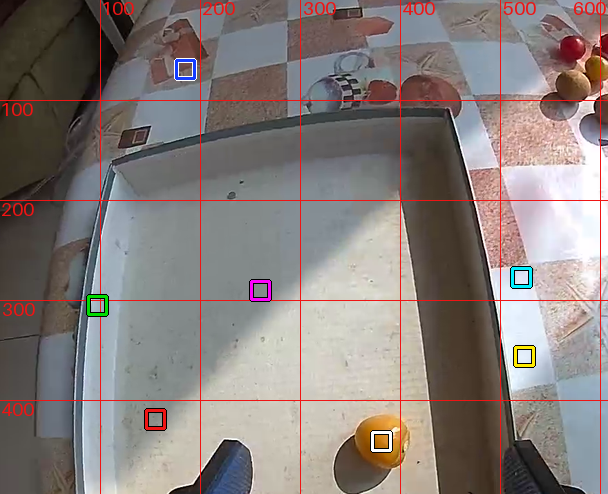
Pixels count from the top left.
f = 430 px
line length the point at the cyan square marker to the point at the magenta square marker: 0.141 meters
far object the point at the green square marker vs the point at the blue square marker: the point at the blue square marker
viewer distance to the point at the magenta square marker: 0.228 meters
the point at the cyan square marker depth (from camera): 0.206 meters
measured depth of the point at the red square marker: 0.209 meters
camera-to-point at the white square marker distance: 0.164 meters
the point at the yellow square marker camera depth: 0.187 meters
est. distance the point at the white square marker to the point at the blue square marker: 0.329 meters
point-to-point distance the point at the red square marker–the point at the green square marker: 0.073 meters
